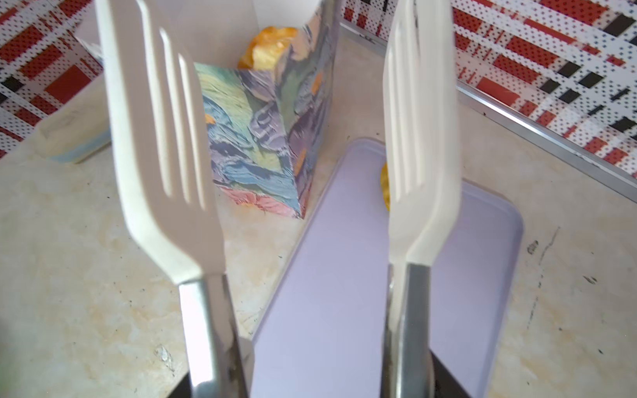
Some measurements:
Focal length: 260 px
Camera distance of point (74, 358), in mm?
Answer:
327 mm.
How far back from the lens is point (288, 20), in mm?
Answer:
310 mm.
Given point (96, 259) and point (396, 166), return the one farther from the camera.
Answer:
Point (96, 259).
